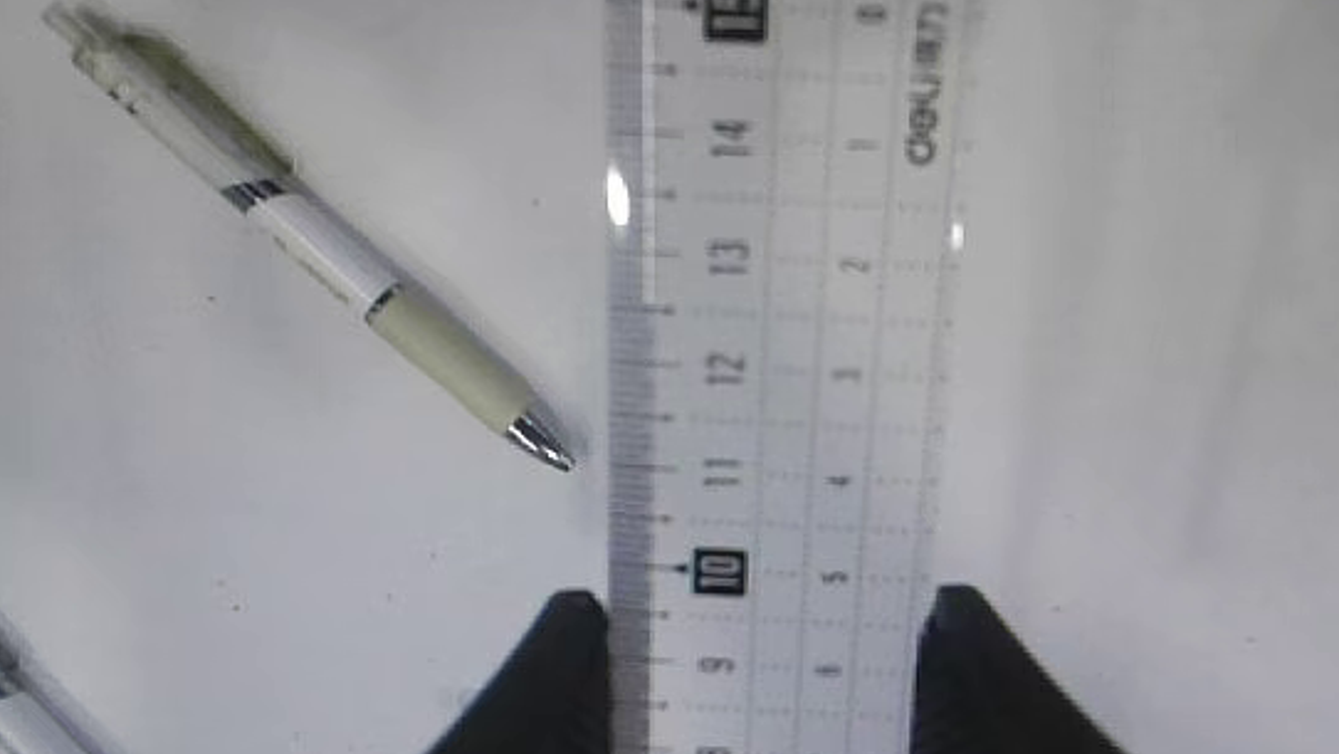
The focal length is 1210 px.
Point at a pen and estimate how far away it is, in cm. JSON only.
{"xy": [134, 67], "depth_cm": 26.3}
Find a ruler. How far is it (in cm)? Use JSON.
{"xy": [789, 80], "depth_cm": 9.3}
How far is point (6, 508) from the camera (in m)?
0.289
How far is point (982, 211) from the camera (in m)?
0.260
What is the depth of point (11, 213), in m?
0.278
